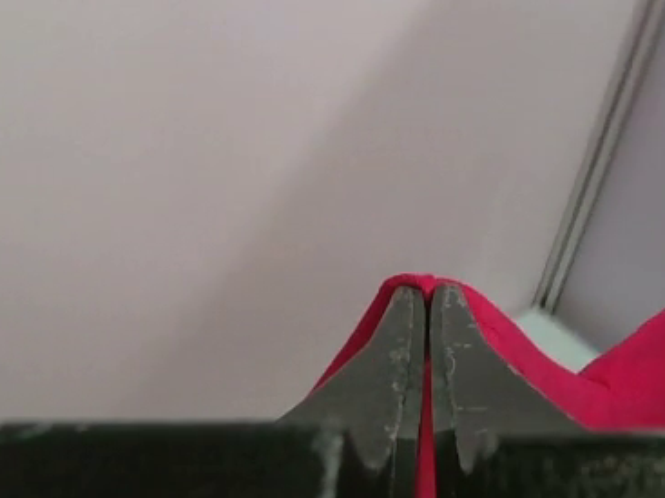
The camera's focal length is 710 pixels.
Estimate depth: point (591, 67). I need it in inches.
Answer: 30 inches
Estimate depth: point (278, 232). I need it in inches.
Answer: 23 inches
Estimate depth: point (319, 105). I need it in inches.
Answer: 21 inches
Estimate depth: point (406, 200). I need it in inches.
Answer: 27 inches
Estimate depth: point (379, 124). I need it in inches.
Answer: 23 inches
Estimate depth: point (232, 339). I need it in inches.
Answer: 25 inches
